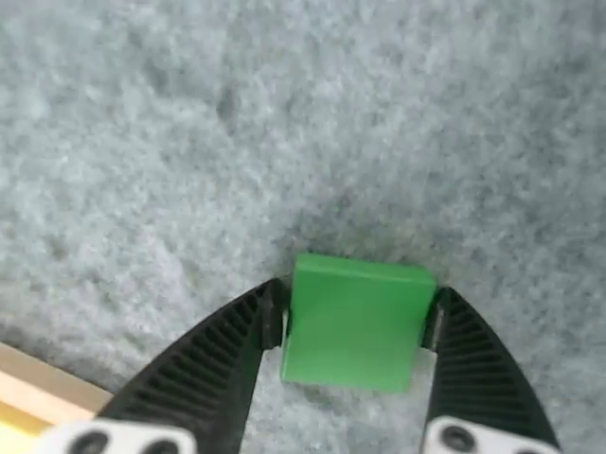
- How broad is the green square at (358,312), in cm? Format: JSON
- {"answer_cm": 3.6}
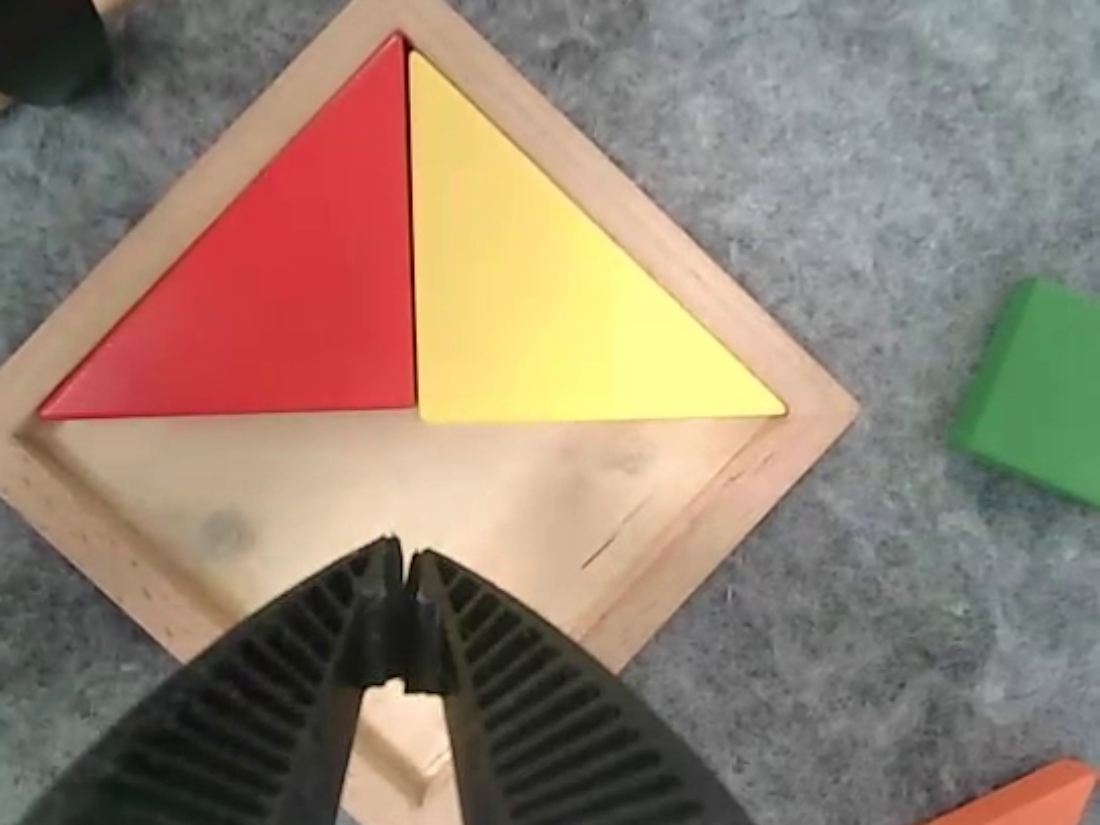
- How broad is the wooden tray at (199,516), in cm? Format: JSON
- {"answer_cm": 12.1}
